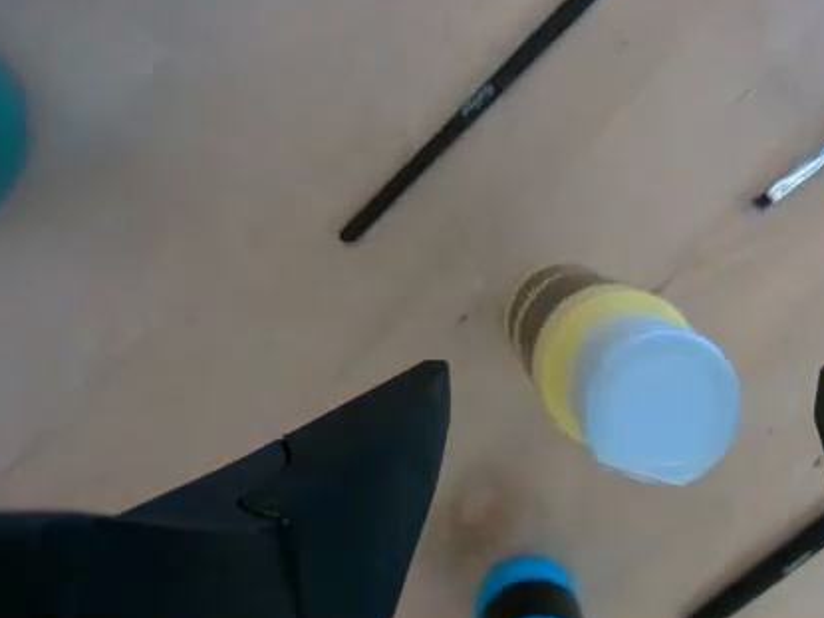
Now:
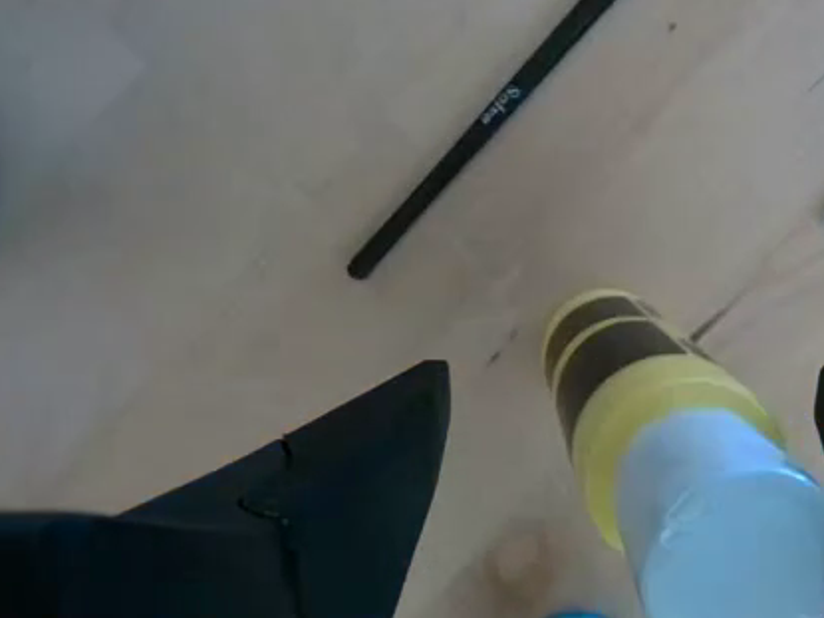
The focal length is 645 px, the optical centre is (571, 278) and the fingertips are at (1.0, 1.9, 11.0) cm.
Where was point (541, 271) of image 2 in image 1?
[507, 245]
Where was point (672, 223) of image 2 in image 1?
[620, 207]
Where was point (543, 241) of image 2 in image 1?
[509, 218]
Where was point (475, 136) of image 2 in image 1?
[455, 126]
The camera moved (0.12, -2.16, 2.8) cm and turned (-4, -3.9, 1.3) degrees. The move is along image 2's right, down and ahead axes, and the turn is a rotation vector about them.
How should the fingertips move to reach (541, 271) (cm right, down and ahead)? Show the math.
Same point in image 1: (507, 245)
Lens distortion: small
Without the rotation = (507, 245) rotated by (4, 3.9, -1.3) degrees = (550, 201)
Disparity in y = 201 − 271 = -70 px
Pixels from centre = 201 − 278 = -77 px
Depth = (focal length × move down − pixels from centre × move ahead) / disparity = (645 × (-2.16) − (-77) × 2.8) / (-70) = (-1393.2 − (-215.6)) / (-70) = -1177.6 / (-70) = 16.8 cm
Right of the camera = (x − centre x) × depth / focal length = (541 − 571) × 16.8 / 645 = -0.8 cm
Down from the camera = (y − centre y) × depth / focal length = (271 − 278) × 16.8 / 645 = -0.2 cm
From the fingertips = (right, down, depth) − fingertips = (-0.8, -0.2, 16.8) − (1.0, 1.9, 11.0) = (-1.8, -2.1, 5.8) cm
Between the fingers? no
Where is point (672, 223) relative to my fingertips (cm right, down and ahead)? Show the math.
Same point in image 1: (620, 207)
Lens distortion: small
Without the rotation = (620, 207) rotated by (4, 3.9, -1.3) degrees = (663, 159)
Disparity in y = 159 − 223 = -64 px
Pixels from centre = 159 − 278 = -119 px
Depth = (focal length × move down − pixels from centre × move ahead) / disparity = (645 × (-2.16) − (-119) × 2.8) / (-64) = (-1393.2 − (-333.2)) / (-64) = -1060 / (-64) = 16.6 cm
Right of the camera = (x − centre x) × depth / focal length = (672 − 571) × 16.6 / 645 = 2.6 cm
Down from the camera = (y − centre y) × depth / focal length = (223 − 278) × 16.6 / 645 = -1.4 cm
From the fingertips = (right, down, depth) − fingertips = (2.6, -1.4, 16.6) − (1.0, 1.9, 11.0) = (1.6, -3.3, 5.6) cm
Between the fingers? no
